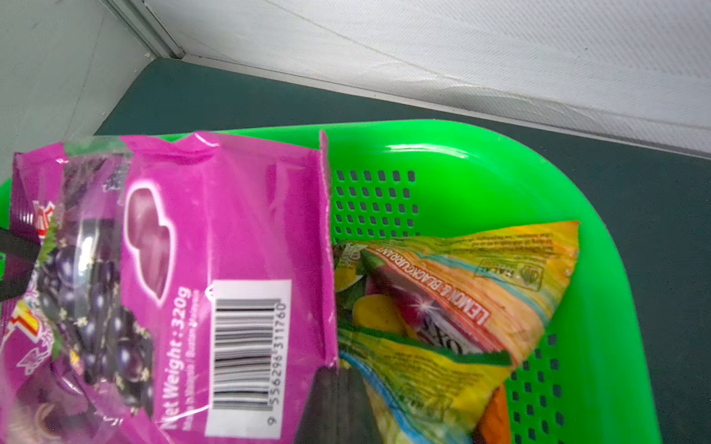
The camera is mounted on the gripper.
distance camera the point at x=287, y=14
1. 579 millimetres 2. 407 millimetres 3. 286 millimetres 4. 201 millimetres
3. 286 millimetres
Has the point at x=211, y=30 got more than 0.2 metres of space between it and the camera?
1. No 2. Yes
2. Yes
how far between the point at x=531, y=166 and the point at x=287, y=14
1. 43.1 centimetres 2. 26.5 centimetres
2. 26.5 centimetres
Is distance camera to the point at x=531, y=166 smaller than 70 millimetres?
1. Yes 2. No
2. No
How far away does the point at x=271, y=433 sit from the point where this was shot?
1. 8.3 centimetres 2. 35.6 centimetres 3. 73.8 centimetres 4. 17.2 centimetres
1. 8.3 centimetres
